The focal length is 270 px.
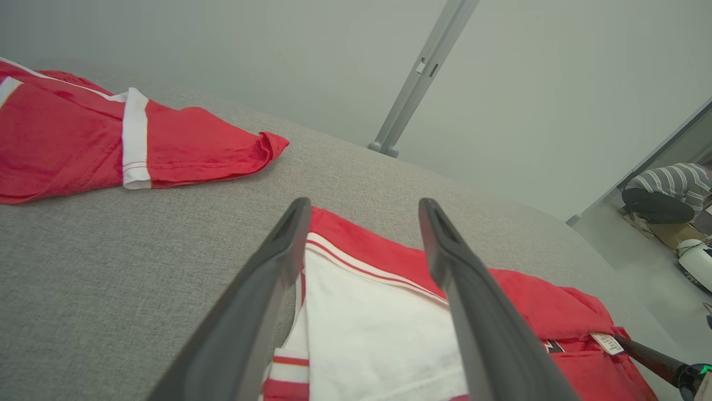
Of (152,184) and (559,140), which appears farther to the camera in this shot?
(559,140)

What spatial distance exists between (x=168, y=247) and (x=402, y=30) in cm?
64.1

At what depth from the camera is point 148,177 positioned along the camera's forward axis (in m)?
0.207

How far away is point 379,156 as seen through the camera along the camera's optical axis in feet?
1.432

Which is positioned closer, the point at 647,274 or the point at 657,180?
the point at 647,274

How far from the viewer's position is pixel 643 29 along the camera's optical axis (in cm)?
67.6

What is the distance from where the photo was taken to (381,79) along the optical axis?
679 mm

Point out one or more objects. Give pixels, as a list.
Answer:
- person (667, 189)

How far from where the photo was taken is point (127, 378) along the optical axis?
134 millimetres

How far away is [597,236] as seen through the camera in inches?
79.24

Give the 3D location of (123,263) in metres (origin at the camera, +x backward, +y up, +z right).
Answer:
(-0.169, -0.045, -0.151)

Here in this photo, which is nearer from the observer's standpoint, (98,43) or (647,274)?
(98,43)

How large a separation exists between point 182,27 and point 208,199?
521mm

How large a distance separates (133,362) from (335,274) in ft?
0.442

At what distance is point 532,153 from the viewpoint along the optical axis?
898 millimetres

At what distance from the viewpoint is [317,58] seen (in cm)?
62.5

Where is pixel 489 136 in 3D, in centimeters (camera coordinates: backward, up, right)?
(-83.5, 17.3, 41.0)

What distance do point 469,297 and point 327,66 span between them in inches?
26.14
